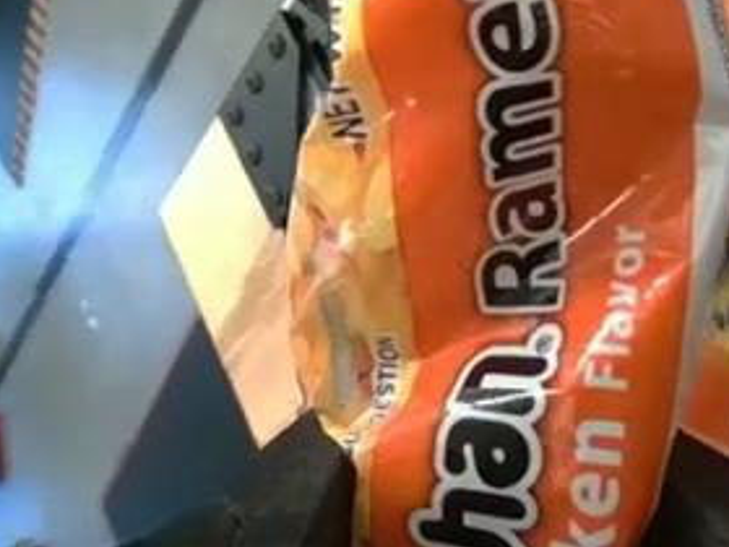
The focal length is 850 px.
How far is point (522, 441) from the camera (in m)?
0.07
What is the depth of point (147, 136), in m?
2.11
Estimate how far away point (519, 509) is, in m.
0.07
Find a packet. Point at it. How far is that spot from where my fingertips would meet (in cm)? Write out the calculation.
Where the fingertips would meet: at (476, 424), depth ≈ 11.0 cm
Packet: at (527, 139), depth ≈ 7.6 cm
Ahead = object depth - fingertip depth = 7.6 - 11.0 = -3.4 cm
Right of the fingertips ≈ 0.2 cm
Down from the fingertips ≈ -3.1 cm
Straight-line distance = √(ahead² + right² + down²) = √((-3.4)² + 0.2² + (-3.1)²) = 4.6 cm
